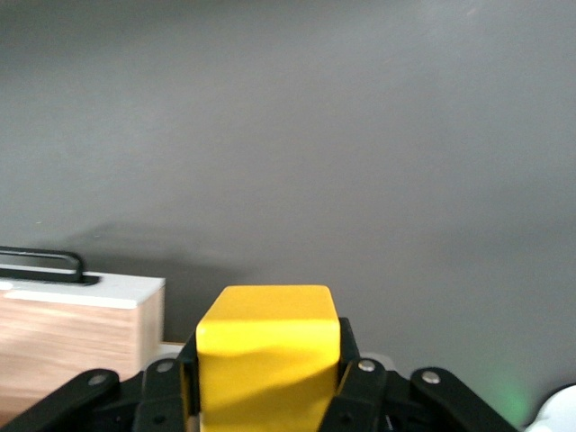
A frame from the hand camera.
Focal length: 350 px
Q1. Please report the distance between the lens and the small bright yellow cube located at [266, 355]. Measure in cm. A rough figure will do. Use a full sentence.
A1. Relative to the camera, the small bright yellow cube located at [266, 355] sits at a depth of 13 centimetres.

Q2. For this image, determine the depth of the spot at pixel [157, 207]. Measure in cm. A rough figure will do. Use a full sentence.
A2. From where the picture was taken, the spot at pixel [157, 207] is about 53 centimetres away.

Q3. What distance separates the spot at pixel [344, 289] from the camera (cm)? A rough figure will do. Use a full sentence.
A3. The distance between the lens and the spot at pixel [344, 289] is 55 centimetres.

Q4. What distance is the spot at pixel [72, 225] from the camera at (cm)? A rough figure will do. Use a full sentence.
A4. In camera coordinates, the spot at pixel [72, 225] has a depth of 54 centimetres.

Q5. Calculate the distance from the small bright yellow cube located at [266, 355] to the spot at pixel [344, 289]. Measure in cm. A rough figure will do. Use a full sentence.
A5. Between the small bright yellow cube located at [266, 355] and the spot at pixel [344, 289], the distance is 44 centimetres.

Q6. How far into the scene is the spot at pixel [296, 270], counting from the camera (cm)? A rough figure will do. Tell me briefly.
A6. The depth of the spot at pixel [296, 270] is 55 centimetres.

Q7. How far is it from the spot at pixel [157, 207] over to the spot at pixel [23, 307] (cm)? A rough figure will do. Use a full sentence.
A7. Taking depth into account, the spot at pixel [157, 207] and the spot at pixel [23, 307] are 21 centimetres apart.

